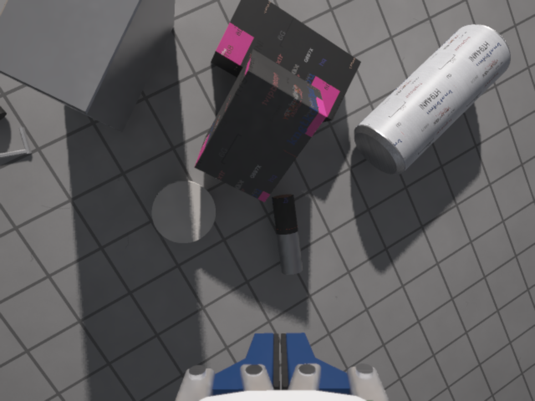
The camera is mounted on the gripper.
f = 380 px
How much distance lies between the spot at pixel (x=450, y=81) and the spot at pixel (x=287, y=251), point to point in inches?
7
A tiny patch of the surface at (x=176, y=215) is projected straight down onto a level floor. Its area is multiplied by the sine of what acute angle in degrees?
90
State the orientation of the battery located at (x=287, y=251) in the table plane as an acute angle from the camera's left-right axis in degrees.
82
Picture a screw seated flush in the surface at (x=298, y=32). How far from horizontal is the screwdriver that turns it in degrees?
90
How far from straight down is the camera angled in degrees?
16
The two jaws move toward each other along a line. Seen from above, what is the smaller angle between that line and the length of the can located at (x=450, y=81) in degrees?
40
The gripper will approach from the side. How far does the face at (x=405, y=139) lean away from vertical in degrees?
89
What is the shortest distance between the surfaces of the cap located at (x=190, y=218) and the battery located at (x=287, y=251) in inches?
2
